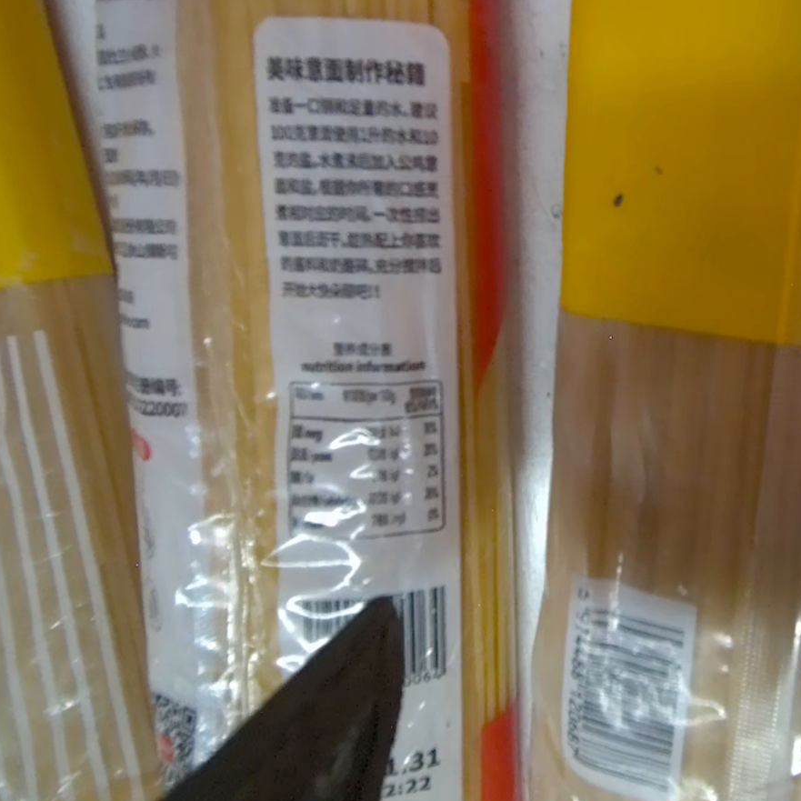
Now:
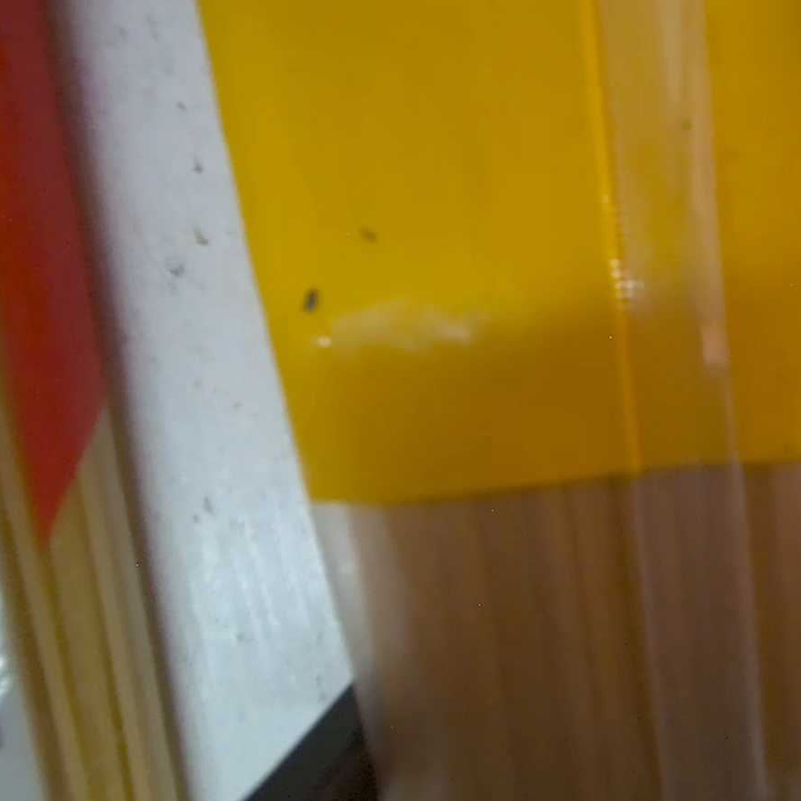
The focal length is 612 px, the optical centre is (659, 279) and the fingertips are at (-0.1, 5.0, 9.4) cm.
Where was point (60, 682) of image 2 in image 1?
[474, 491]
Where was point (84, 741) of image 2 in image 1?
[480, 536]
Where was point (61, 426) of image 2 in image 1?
[491, 314]
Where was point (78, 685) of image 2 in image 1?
[482, 495]
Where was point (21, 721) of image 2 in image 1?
[455, 513]
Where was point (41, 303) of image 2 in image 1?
[489, 229]
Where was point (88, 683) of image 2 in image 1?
[486, 495]
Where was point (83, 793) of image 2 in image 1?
[475, 570]
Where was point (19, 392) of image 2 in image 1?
[477, 286]
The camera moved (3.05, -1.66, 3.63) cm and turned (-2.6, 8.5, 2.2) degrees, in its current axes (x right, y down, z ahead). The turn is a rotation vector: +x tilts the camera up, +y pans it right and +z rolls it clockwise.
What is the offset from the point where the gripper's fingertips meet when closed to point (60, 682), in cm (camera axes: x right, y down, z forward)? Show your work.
Match in image 1: (474, 491)
Lens distortion: small
With the camera's turn undone = (474, 491) rotated by (2.6, -8.5, -2.2) degrees = (382, 480)
Parallax in x = 382 - 60 = 322 px
Pixels from centre = 382 - 659 = -277 px
Depth = (focal length * move right - pixels from centre * move ahead) / parallax = (612 * 3.05 - (-277) * 3.63) / 322 = (1866.6 - (-1005.51)) / 322 = 2872.11 / 322 = 8.9 cm
Right of the camera ~ -8.8 cm
Down from the camera ~ 5.5 cm
From the fingertips = (right, down, depth) - fingertips = (-8.8, 5.5, 8.9) - (-0.1, 5.0, 9.4) = (-8.7, 0.5, -0.5) cm
Between the fingers? no
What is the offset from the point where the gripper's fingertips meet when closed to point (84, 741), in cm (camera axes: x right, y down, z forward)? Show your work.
Match in image 1: (480, 536)
Lens distortion: small
With the camera's turn undone = (480, 536) rotated by (2.6, -8.5, -2.2) degrees = (391, 526)
Parallax in x = 391 - 84 = 307 px
Pixels from centre = 391 - 659 = -268 px
Depth = (focal length * move right - pixels from centre * move ahead) / parallax = (612 * 3.05 - (-268) * 3.63) / 307 = (1866.6 - (-972.84)) / 307 = 2839.44 / 307 = 9.2 cm
Right of the camera ~ -8.7 cm
Down from the camera ~ 6.6 cm
From the fingertips = (right, down, depth) - fingertips = (-8.7, 6.6, 9.2) - (-0.1, 5.0, 9.4) = (-8.6, 1.6, -0.2) cm
Between the fingers? no
